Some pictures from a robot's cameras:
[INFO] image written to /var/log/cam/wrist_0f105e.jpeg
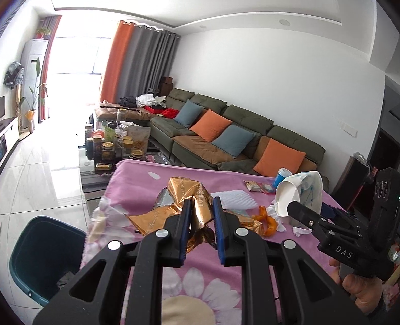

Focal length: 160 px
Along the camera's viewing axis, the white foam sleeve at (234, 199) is 37.4 centimetres out.
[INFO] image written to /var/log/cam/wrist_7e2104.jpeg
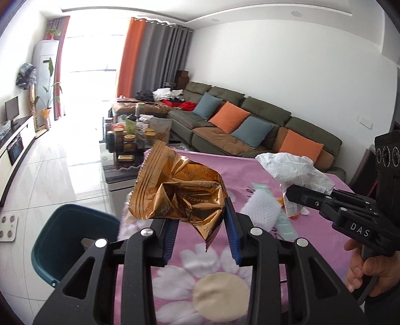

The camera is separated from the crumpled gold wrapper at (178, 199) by 10.1 centimetres.
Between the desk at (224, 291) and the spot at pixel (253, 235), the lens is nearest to the spot at pixel (253, 235).
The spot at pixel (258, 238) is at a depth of 7.0 centimetres.
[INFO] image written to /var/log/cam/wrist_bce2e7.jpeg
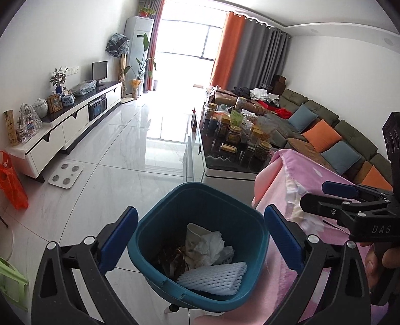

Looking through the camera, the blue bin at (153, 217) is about 21.8 centimetres away.
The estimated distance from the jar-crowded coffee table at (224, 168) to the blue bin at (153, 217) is 61.6 centimetres.
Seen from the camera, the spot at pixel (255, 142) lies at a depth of 98.9 centimetres.
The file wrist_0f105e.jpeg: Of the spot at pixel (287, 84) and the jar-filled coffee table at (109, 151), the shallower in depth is the jar-filled coffee table at (109, 151).
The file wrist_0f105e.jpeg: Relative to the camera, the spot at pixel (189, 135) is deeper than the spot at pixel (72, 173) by 71.9 centimetres.
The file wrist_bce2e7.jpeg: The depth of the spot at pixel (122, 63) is 216.3 centimetres.
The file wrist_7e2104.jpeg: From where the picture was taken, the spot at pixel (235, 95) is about 217.2 centimetres away.
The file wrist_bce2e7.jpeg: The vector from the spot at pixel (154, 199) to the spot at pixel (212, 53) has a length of 445.5 centimetres.
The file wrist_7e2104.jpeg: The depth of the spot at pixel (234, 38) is 217.5 centimetres.
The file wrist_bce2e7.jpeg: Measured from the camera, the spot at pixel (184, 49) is 365.6 centimetres away.
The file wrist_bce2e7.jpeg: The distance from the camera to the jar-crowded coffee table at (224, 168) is 80.0 centimetres.
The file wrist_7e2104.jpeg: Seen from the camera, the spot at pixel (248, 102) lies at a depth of 200.5 centimetres.
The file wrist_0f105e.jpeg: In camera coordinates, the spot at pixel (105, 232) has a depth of 20.3 centimetres.
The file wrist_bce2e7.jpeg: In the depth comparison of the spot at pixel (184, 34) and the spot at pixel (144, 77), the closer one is the spot at pixel (144, 77).
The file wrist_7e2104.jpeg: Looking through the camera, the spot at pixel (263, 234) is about 7.2 centimetres away.
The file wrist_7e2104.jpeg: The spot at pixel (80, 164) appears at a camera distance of 140.3 centimetres.
